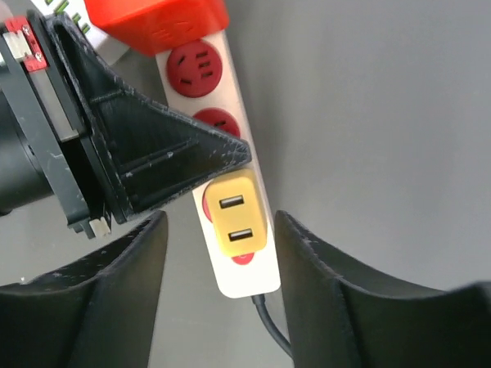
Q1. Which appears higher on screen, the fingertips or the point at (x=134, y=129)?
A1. The point at (x=134, y=129)

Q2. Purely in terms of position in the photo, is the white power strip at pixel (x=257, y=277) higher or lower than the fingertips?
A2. Lower

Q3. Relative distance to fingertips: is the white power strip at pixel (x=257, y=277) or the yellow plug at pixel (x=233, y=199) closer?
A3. The yellow plug

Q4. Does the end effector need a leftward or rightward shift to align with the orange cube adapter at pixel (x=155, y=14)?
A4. Left

